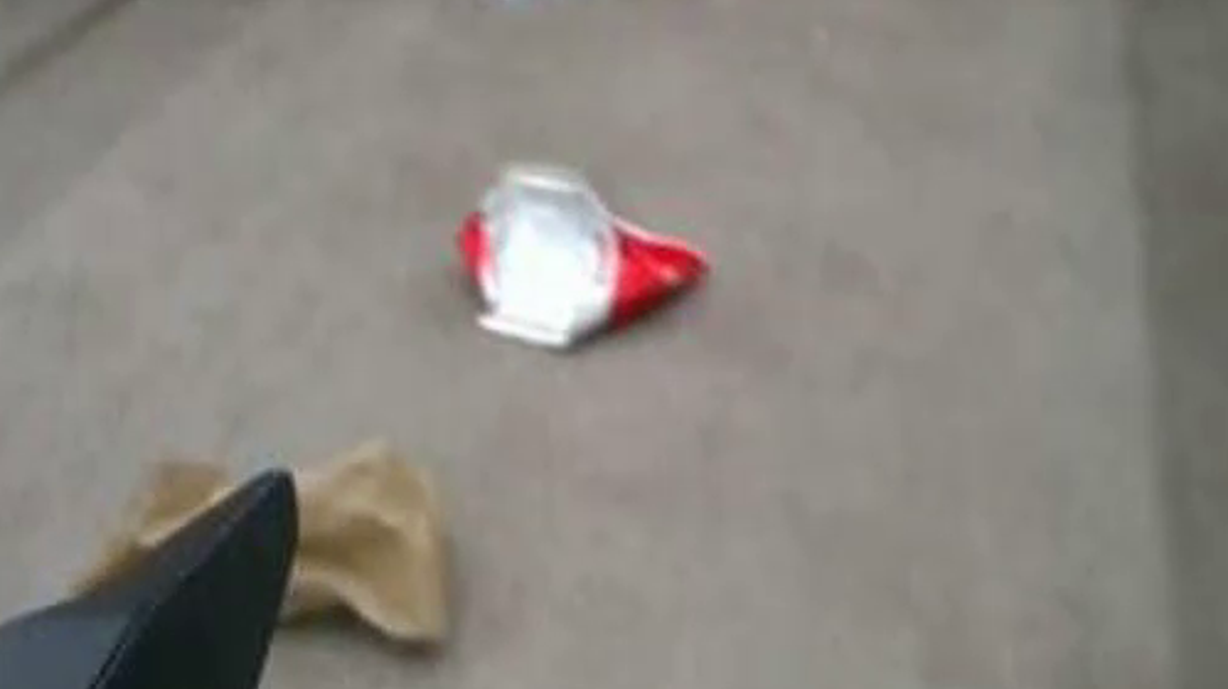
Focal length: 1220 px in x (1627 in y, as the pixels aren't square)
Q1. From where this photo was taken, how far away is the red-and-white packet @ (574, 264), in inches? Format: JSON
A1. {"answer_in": 30.2}

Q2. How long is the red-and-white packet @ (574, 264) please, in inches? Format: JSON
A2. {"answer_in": 4.9}

